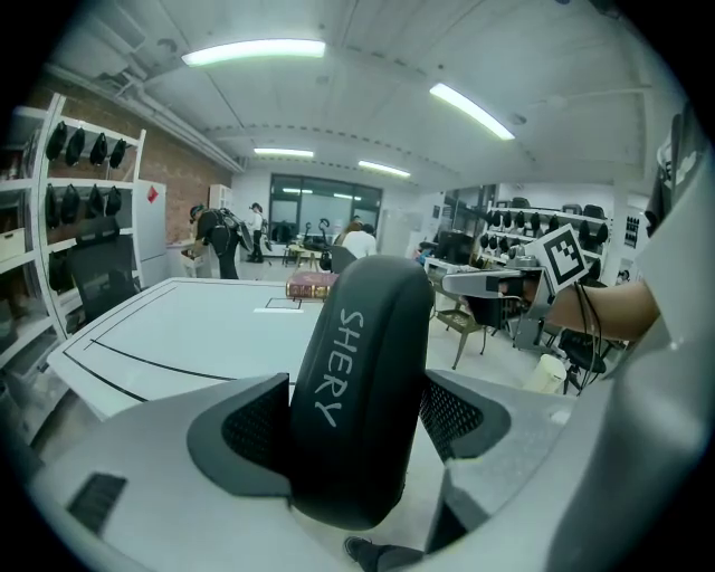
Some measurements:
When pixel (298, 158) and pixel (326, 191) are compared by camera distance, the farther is pixel (326, 191).
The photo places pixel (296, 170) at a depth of 4.23m.
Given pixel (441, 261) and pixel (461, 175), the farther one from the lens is pixel (461, 175).
